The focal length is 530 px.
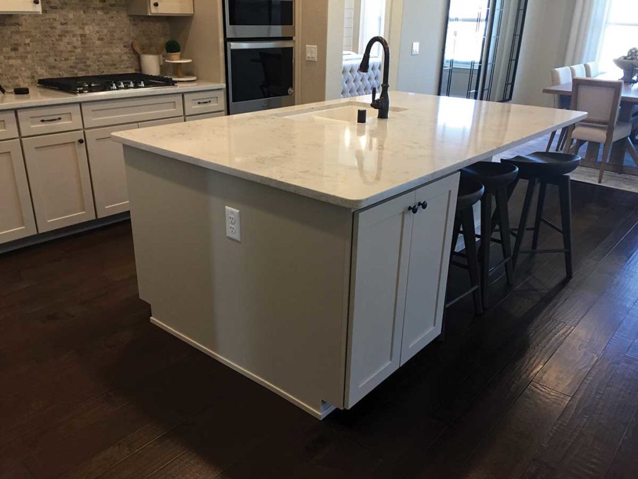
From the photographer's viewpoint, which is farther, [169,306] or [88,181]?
[88,181]

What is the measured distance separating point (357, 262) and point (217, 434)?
0.81 meters

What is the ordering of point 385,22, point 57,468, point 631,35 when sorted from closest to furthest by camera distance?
point 57,468, point 385,22, point 631,35

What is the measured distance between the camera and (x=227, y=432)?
6.16 feet

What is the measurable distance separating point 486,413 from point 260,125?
5.12 feet

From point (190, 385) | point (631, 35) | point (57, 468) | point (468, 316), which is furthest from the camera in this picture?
point (631, 35)

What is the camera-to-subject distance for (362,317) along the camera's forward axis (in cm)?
176

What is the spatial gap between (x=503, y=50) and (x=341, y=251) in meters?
6.43

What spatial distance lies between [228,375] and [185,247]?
0.55m

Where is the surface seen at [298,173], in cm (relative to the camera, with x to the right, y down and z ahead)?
(-7, -22, 174)

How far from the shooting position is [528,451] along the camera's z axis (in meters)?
1.82

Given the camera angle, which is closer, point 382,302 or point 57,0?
point 382,302

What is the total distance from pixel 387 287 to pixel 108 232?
8.01 ft

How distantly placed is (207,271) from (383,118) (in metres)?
1.23

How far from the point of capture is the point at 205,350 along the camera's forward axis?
2.32 m

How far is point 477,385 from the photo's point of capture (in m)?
2.16

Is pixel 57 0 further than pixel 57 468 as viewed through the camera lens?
Yes

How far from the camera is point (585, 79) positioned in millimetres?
4824

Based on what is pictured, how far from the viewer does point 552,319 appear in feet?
8.71

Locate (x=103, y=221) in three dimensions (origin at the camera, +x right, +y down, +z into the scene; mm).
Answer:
(-1502, -124, 3709)

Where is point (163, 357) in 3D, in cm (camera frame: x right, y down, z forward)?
(-67, 51, 229)

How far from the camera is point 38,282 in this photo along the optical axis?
2891mm

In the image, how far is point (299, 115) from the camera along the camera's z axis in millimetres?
2955
